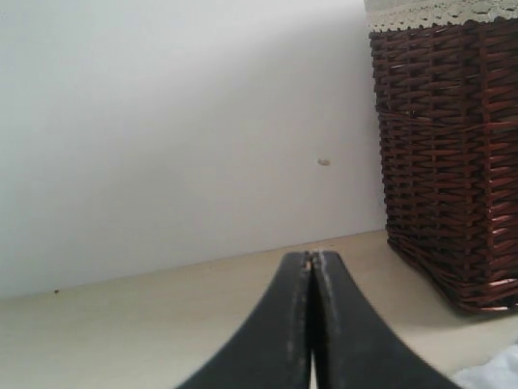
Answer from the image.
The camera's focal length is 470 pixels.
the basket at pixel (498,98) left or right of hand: right
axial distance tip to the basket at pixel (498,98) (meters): 0.325
